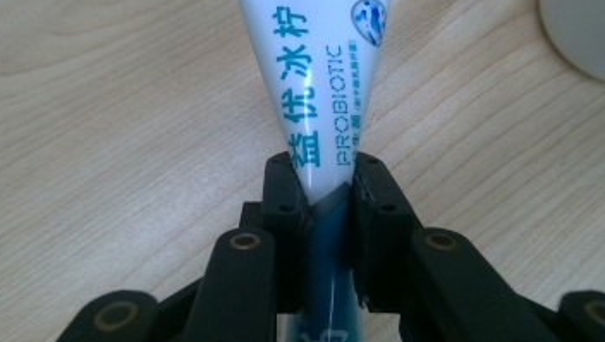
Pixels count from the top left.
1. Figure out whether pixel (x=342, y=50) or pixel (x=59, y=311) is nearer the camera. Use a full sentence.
For pixel (x=59, y=311) versus pixel (x=342, y=50), closer to the camera is pixel (x=342, y=50).
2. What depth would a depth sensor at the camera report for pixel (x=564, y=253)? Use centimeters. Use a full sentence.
Seen from the camera, pixel (x=564, y=253) lies at a depth of 15.1 centimetres.
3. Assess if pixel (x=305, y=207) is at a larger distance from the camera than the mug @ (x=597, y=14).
no
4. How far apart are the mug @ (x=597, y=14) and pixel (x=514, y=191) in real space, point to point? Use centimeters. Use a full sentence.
The distance of the mug @ (x=597, y=14) from pixel (x=514, y=191) is about 7.7 centimetres.
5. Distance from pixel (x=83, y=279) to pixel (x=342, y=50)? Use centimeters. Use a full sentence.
Between pixel (x=342, y=50) and pixel (x=83, y=279), the distance is 13.5 centimetres.
